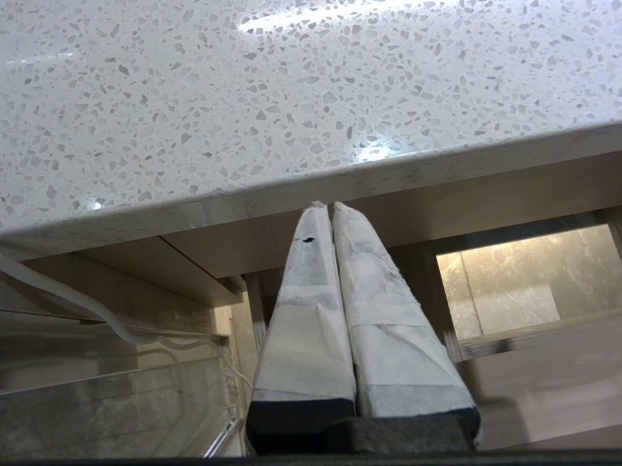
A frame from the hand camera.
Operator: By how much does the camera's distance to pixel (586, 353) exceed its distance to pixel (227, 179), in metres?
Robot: 0.577 metres
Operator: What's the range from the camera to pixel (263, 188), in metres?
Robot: 0.151 metres
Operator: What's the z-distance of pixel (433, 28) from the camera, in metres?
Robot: 0.169 metres
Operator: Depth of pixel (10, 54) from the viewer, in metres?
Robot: 0.163 metres
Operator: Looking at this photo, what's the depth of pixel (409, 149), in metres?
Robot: 0.154 metres
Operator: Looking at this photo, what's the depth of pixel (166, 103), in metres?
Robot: 0.157 metres
